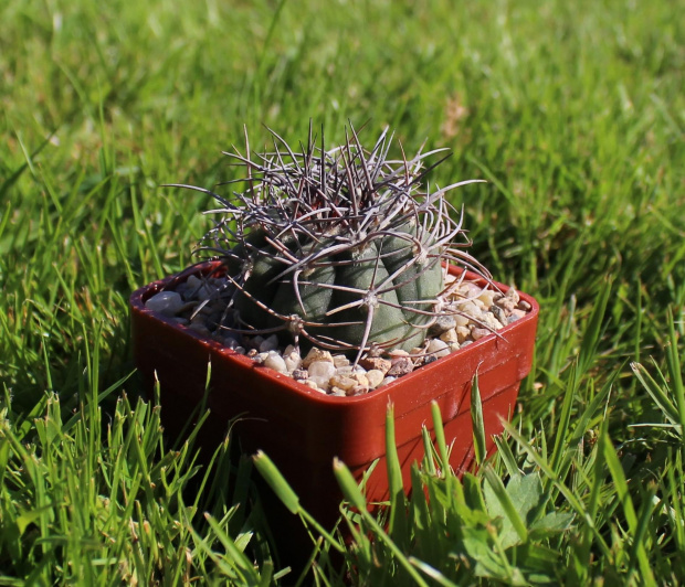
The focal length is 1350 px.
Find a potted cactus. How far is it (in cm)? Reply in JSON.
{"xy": [336, 317], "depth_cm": 29.5}
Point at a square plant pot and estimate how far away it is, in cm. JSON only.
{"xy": [319, 414], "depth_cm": 27.6}
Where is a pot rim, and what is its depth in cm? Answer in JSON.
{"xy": [292, 383], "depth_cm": 28.0}
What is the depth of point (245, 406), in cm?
29.2
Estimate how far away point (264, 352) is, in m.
0.294
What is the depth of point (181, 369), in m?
0.305
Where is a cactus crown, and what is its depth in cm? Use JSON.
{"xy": [337, 245], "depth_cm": 28.9}
